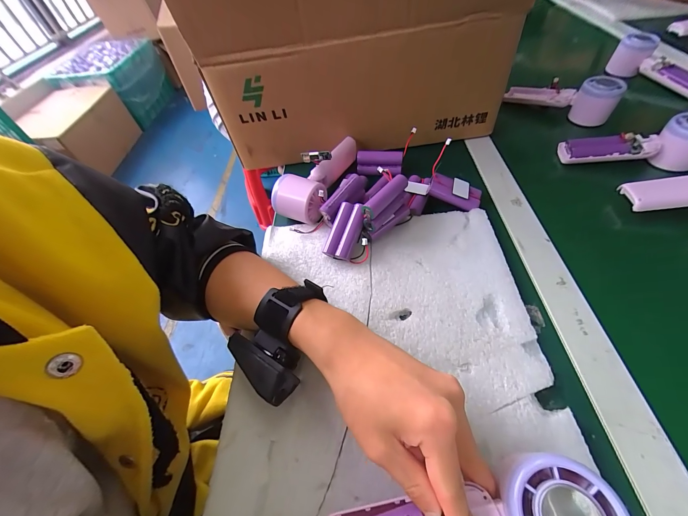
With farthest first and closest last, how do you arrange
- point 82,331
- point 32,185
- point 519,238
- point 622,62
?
point 622,62, point 519,238, point 32,185, point 82,331

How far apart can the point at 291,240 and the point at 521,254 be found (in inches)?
10.80

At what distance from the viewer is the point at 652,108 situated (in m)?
0.548

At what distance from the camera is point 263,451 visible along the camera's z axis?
23.1 cm

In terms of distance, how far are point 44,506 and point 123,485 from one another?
7.3cm

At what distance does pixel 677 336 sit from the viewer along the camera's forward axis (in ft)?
1.374

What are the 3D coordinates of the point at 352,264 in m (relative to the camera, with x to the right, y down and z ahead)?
(0.009, 0.007, 0.333)

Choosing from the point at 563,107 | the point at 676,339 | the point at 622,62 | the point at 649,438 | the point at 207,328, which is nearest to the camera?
the point at 649,438

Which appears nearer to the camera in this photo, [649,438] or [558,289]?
[649,438]

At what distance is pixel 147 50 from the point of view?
2018 millimetres

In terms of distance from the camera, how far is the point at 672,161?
383 millimetres

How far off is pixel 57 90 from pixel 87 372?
2.711 metres

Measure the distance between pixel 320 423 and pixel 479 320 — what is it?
17.4cm

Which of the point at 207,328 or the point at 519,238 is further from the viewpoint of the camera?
the point at 207,328

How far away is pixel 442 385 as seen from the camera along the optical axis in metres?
0.179

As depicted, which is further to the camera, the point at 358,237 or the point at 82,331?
the point at 358,237

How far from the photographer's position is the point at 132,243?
8.89 inches

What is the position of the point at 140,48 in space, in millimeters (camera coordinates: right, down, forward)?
(-1418, -1456, 2013)

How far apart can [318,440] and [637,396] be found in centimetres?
26.0

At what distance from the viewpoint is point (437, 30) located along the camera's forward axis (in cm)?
34.2

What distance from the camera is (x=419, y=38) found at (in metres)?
0.351

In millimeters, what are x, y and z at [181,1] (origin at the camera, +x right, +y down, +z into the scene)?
(-169, -267, 301)
